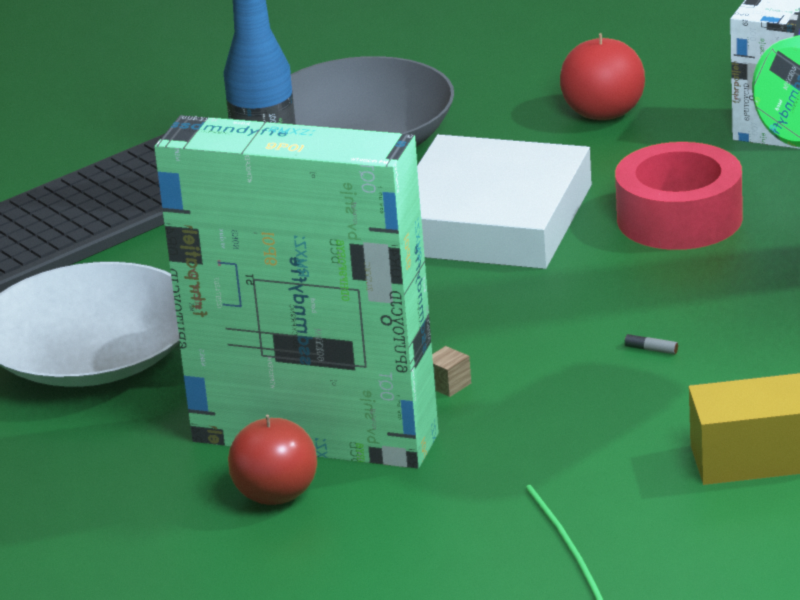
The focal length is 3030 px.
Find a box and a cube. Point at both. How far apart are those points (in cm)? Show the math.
Box: pixel (300, 284), depth: about 233.6 cm
Cube: pixel (451, 371), depth: about 247.1 cm
Gap across the image: about 13.8 cm
Depth gap = 247.1 - 233.6 = 13.5 cm
Distance = sqrt(gap across the image^2 + depth gap^2) = sqrt(13.8^2 + 13.5^2) = 19.3 cm
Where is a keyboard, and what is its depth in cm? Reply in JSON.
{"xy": [80, 214], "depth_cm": 276.3}
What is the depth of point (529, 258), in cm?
264.8
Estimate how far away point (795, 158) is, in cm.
279.1
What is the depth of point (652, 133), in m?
2.85
